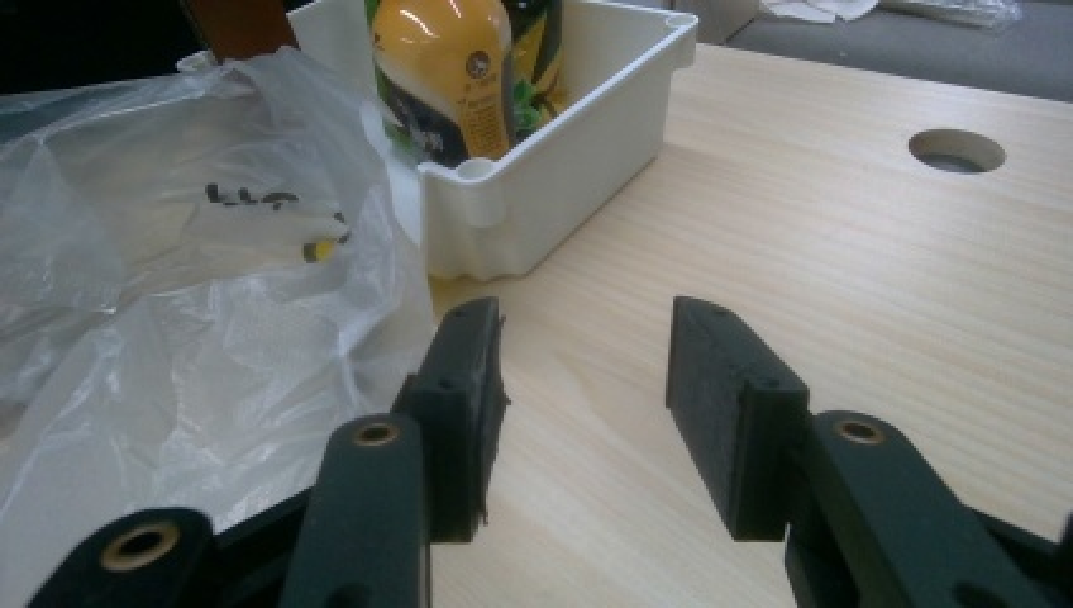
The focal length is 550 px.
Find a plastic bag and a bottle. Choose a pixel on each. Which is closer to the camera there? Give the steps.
Plastic bag: at (155, 145), depth ~ 25.7 cm
Bottle: at (441, 39), depth ~ 21.7 cm
Compare the depths: 21.7 < 25.7
Answer: bottle
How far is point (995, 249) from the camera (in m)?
0.273
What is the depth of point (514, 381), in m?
0.255
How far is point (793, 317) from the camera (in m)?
0.260
